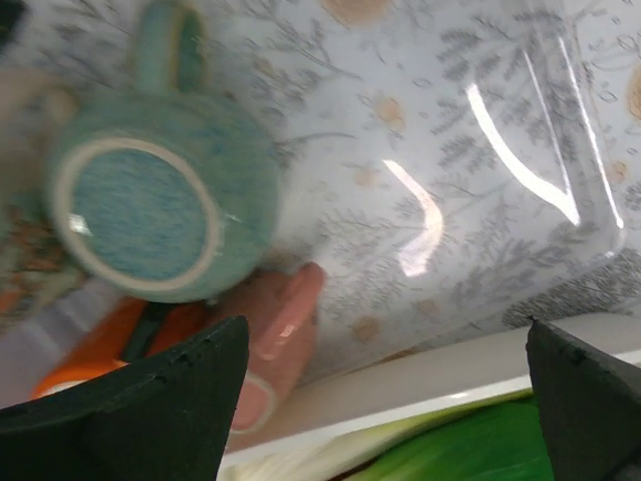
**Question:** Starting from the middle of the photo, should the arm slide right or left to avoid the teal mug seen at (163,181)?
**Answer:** Right

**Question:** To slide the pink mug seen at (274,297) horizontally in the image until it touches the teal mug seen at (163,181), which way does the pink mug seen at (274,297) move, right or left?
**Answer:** Left

